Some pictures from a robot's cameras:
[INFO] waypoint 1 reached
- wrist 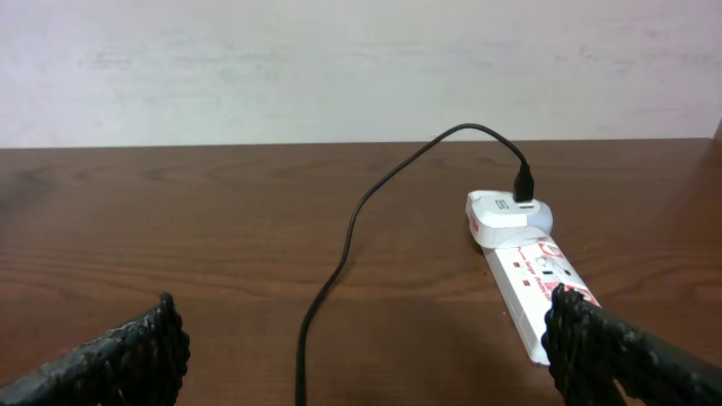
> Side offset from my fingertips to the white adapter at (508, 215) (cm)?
right 13.3
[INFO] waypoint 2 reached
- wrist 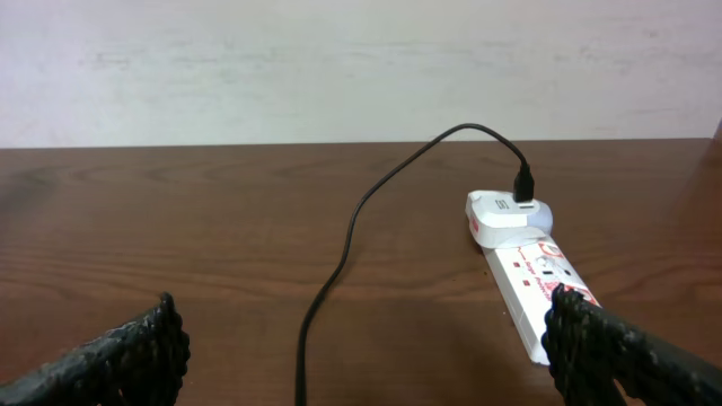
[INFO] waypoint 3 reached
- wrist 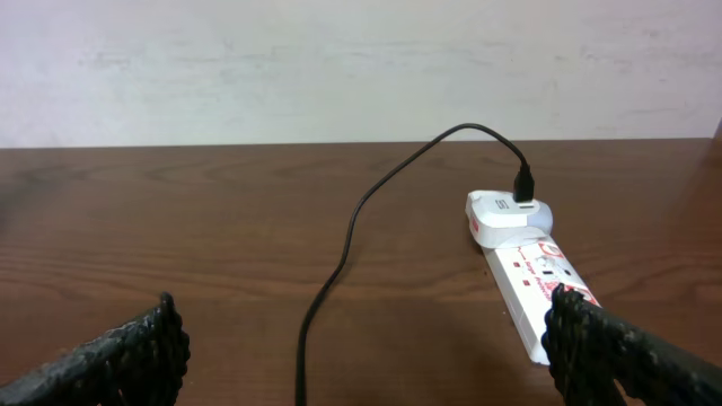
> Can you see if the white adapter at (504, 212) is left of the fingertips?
No.
